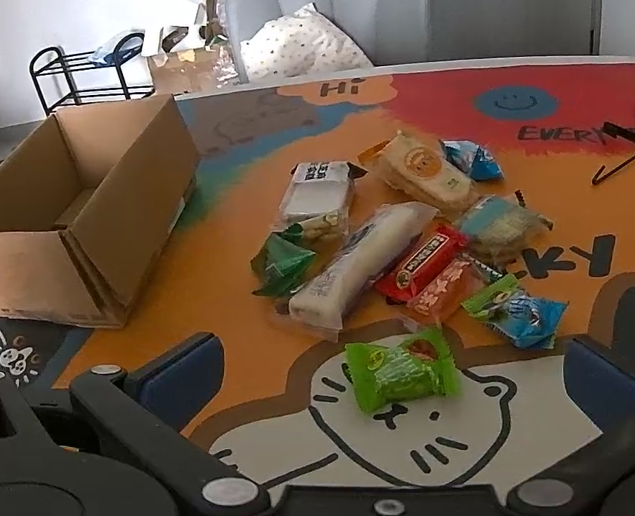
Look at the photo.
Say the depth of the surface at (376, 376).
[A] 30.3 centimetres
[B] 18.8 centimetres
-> [A]
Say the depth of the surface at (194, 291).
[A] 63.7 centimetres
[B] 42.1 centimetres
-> [B]
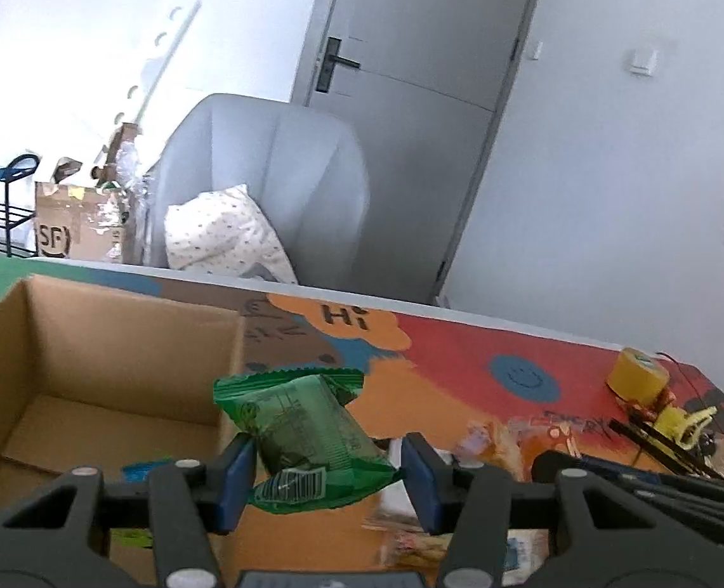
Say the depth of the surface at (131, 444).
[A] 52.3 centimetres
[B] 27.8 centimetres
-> [B]
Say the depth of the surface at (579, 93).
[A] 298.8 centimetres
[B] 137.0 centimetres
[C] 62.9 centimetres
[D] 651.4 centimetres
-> [B]
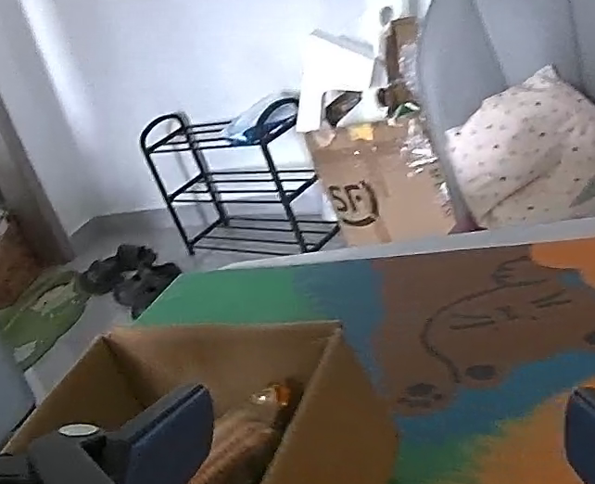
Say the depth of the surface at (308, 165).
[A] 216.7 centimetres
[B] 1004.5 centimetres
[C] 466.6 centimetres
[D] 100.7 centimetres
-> [A]
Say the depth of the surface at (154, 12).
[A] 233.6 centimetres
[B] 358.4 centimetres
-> [A]
